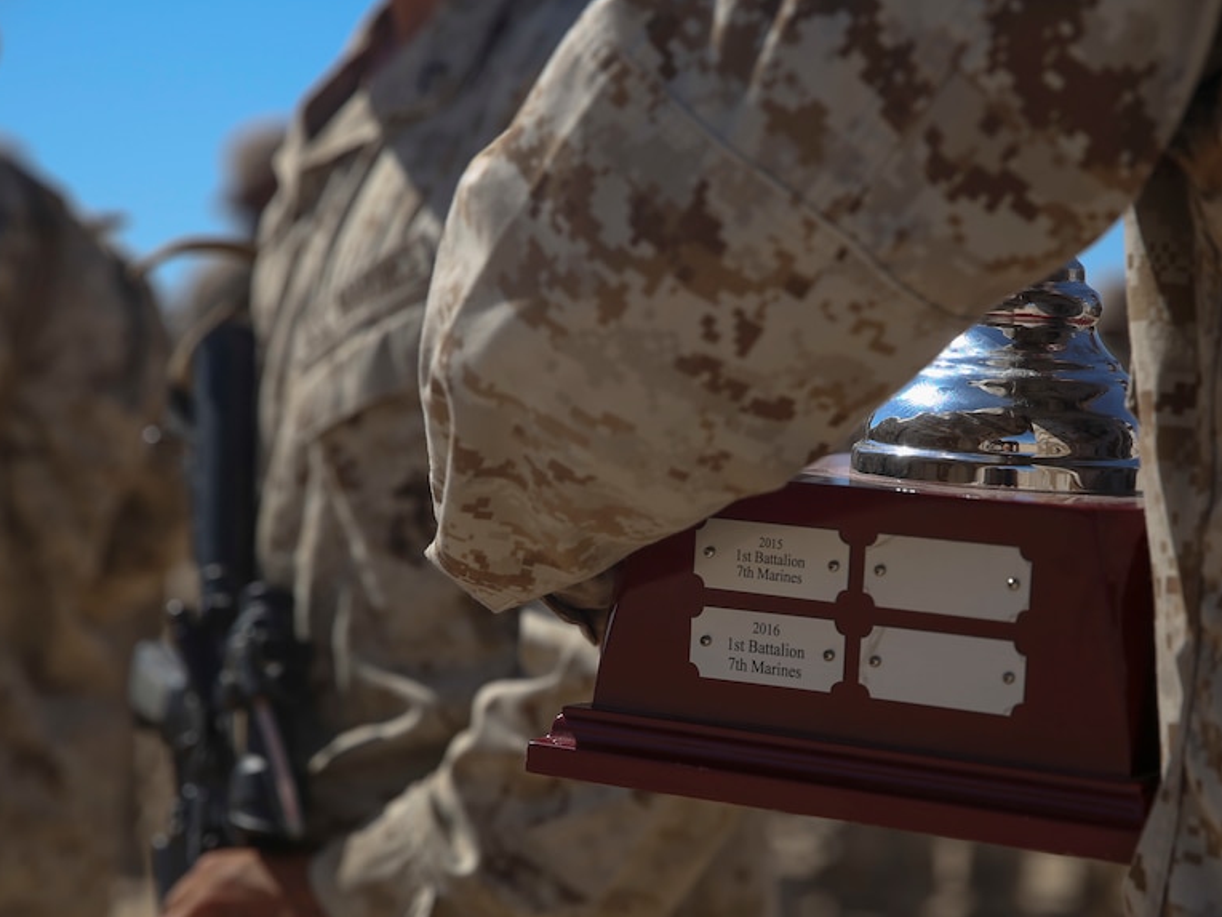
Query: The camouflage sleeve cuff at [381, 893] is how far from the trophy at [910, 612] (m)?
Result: ~0.570 meters
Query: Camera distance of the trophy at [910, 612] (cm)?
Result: ~130.5 centimeters
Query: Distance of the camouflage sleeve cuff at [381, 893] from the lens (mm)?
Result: ~1768 millimeters
